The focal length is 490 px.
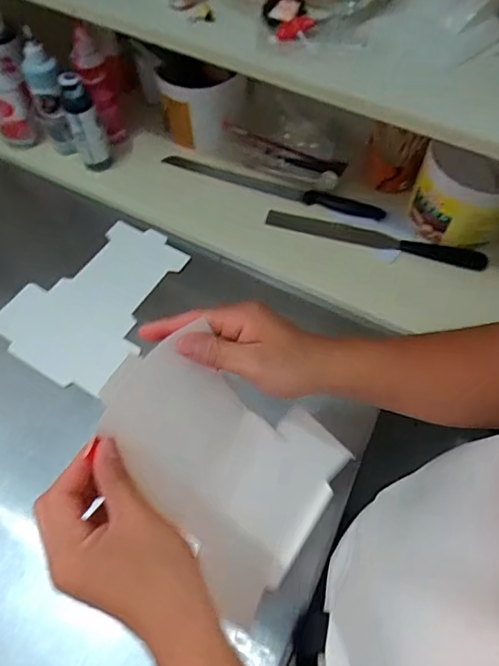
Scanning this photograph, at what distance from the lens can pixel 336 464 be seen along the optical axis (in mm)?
470

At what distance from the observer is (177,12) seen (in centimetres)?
52.5

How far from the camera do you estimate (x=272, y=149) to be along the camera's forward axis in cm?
77.5

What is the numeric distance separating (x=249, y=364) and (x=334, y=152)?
0.547m

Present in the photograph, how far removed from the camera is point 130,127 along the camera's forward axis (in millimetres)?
818

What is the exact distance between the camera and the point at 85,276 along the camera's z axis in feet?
2.337

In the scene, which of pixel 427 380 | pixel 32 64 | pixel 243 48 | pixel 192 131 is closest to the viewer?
pixel 427 380

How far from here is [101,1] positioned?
55.7cm

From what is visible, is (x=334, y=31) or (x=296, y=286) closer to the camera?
(x=334, y=31)

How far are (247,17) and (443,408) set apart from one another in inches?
17.31

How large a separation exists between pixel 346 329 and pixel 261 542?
373mm

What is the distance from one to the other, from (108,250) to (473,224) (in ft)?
1.730

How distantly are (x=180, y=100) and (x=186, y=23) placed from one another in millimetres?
206

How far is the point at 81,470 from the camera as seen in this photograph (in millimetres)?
291

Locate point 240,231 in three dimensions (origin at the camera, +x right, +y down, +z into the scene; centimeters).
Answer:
(-1.3, -15.3, 73.8)

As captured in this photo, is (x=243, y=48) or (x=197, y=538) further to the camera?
(x=243, y=48)

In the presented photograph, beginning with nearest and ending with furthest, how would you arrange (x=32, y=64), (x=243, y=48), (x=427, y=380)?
(x=427, y=380) → (x=243, y=48) → (x=32, y=64)

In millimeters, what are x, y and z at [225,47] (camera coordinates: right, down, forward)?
(-25, -303, 519)

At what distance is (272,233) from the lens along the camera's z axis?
74.4cm

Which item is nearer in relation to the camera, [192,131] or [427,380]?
[427,380]

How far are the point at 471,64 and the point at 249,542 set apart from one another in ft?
1.719

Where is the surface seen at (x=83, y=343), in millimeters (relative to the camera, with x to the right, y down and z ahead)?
(-225, 14, 663)

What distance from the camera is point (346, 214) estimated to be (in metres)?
0.752
